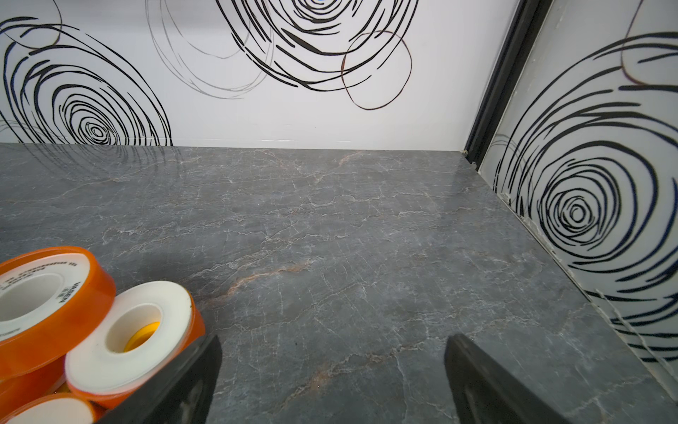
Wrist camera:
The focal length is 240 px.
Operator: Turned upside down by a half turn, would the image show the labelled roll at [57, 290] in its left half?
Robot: No
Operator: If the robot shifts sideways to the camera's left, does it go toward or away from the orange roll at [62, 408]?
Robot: Toward
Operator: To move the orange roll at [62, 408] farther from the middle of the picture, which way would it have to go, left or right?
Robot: Left
